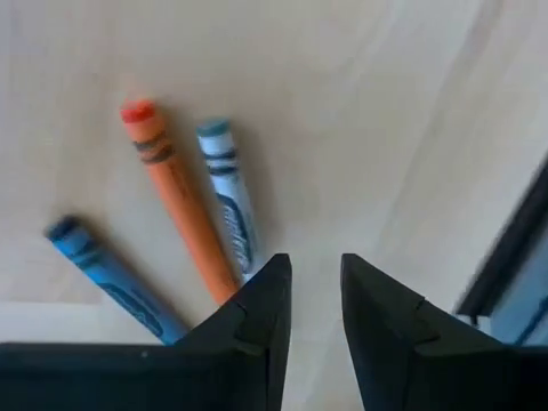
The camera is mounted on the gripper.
[request] To avoid a collision with the blue crayon at (79, 246), should the gripper sidestep left or right?
[reply] right
[request] Is the orange crayon at (144, 125) more than 2.7cm from the gripper's fingertips in a straight line? (yes/no)
[reply] yes
